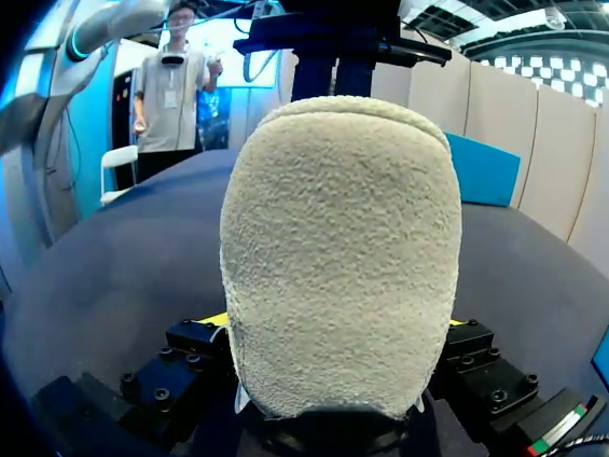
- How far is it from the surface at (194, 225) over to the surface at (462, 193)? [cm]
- 49.9 centimeters
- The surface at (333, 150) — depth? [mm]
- 50 millimeters
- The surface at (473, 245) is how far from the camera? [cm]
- 23.9 centimeters
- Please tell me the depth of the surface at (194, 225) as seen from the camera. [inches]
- 10.4 inches
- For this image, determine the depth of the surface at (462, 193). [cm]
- 39.6 centimeters
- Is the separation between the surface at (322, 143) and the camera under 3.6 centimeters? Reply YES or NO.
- NO
